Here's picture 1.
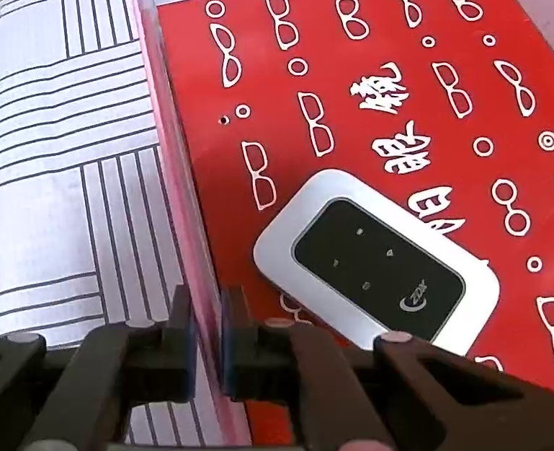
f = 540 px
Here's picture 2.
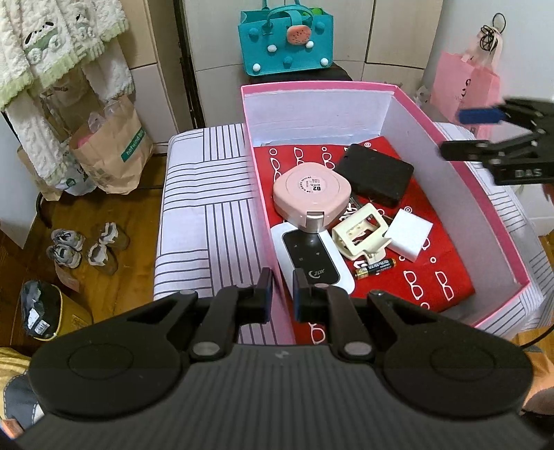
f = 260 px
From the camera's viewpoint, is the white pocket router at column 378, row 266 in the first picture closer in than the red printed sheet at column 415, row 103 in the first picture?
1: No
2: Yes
2: Yes
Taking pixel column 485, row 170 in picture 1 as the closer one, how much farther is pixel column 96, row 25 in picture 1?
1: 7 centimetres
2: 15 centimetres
1: 7 centimetres
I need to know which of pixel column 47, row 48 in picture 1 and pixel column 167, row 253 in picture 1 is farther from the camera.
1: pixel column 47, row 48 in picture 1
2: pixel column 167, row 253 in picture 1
1: pixel column 47, row 48 in picture 1
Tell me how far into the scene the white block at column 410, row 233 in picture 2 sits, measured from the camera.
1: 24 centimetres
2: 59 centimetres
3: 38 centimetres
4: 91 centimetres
1: 24 centimetres
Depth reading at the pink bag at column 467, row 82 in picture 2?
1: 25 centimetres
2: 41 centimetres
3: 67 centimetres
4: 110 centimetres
3: 67 centimetres
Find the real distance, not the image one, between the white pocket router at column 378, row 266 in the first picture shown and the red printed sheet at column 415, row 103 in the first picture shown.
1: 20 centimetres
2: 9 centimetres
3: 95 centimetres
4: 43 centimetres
2: 9 centimetres
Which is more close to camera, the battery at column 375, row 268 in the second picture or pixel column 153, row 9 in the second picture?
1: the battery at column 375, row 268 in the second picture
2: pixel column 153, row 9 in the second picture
1: the battery at column 375, row 268 in the second picture
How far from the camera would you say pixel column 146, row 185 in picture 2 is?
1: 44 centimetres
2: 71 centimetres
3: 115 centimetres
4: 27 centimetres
3: 115 centimetres
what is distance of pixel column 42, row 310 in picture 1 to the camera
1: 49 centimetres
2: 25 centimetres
2: 25 centimetres
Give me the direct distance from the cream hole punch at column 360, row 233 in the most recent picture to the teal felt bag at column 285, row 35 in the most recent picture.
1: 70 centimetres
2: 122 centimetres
1: 70 centimetres
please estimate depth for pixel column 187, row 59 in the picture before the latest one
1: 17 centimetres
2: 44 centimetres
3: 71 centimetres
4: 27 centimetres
4: 27 centimetres
